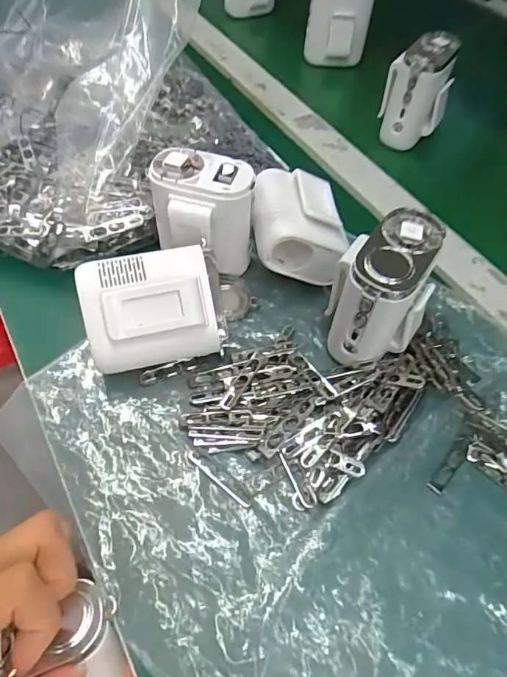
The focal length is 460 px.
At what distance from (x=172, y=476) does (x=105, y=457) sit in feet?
0.131

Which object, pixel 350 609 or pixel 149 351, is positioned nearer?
pixel 350 609

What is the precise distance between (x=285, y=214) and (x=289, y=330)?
0.255ft

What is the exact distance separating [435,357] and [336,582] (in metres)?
0.150

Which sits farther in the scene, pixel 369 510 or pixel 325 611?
pixel 369 510

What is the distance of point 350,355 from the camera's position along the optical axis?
0.287 metres

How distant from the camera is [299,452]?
0.858 feet

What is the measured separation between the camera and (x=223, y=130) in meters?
0.383

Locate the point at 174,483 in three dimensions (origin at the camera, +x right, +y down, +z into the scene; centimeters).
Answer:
(-4.4, 8.0, 25.3)

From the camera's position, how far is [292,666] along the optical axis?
208mm

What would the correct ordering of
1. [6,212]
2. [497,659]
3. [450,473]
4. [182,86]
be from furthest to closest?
[182,86] > [6,212] > [450,473] > [497,659]

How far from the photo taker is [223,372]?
0.956ft

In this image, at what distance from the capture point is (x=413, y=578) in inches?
9.16

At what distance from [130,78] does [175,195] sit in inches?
3.32

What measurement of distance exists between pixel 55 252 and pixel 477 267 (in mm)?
318

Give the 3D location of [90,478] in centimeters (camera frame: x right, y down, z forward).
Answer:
(-9.0, 7.7, 25.2)

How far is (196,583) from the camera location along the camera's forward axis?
225mm

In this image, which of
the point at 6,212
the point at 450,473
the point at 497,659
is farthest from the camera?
the point at 6,212

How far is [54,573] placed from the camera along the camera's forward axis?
0.208 metres

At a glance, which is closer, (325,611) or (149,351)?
(325,611)

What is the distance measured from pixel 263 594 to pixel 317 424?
0.093m

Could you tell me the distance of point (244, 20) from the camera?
2.001 feet

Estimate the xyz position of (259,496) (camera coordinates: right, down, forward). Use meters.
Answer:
(0.003, 0.087, 0.252)
